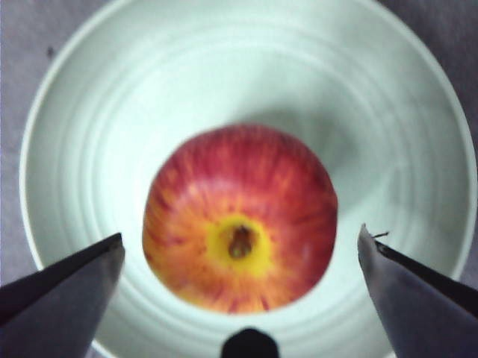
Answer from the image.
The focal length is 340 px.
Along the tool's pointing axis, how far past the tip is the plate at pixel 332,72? 0.043 metres from the fingertips.
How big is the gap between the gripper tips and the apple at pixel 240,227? About 0.027 metres straight-line.
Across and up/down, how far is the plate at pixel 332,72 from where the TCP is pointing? 0.040 metres to the right and 0.062 metres up to line up with the plate at pixel 332,72.
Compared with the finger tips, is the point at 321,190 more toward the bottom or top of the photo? The point at 321,190 is nearer the top of the photo than the finger tips.
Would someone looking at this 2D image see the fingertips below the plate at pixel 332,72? Yes.
